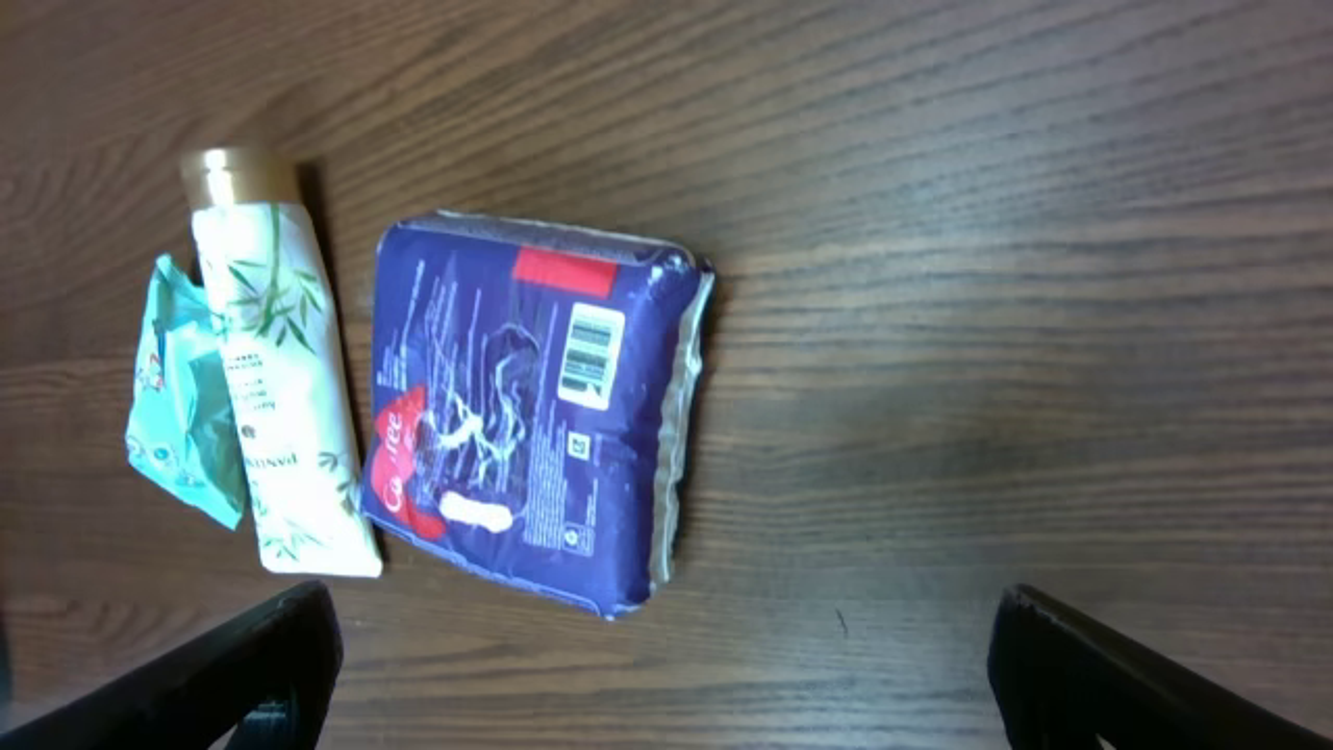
If you walked around to the far side and faced the camera, would the teal pouch be on your right or left relative to the barcode?
[A] left
[B] right
[B] right
Should a planner that only sees the left half of the picture be able to grasp the teal pouch?
[A] yes
[B] no
[A] yes
A shout from the camera bounces off each object. Which of the barcode or the teal pouch sends its echo back quicker?
[A] the barcode
[B] the teal pouch
[A] the barcode
If you crop this photo a little at a time from the top edge, which of the barcode or the teal pouch gets cut off first?
[A] the barcode
[B] the teal pouch
[A] the barcode
Were both items moved onto the same ray from the camera without changing their distances, which would be the occluded one, the teal pouch or the barcode?
[A] the barcode
[B] the teal pouch
[B] the teal pouch
